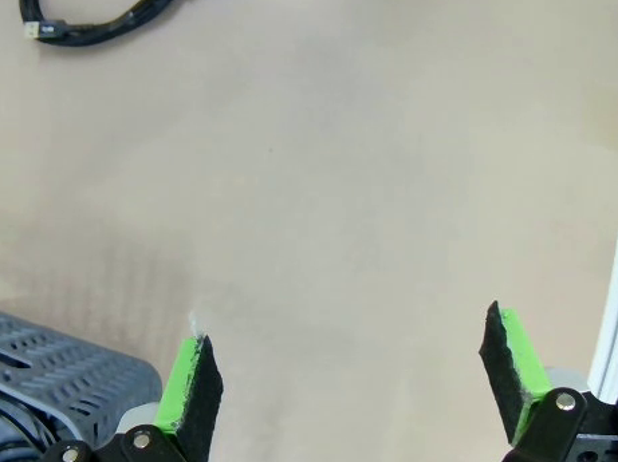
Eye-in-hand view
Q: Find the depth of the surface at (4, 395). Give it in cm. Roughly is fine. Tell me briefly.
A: Somewhere near 33 centimeters.
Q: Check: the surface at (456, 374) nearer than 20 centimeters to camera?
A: No
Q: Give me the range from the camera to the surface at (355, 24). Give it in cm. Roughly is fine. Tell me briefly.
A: The surface at (355, 24) sits about 31 centimeters away.
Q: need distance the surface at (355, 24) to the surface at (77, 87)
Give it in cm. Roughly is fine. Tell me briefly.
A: Estimated: 21 centimeters.
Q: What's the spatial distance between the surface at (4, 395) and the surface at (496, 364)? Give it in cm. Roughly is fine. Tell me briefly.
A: Roughly 37 centimeters.
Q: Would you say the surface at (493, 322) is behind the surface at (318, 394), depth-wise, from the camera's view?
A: No
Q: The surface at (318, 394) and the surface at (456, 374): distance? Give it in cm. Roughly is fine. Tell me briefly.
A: I get 10 centimeters.
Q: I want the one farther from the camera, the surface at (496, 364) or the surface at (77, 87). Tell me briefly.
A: Probably the surface at (77, 87).
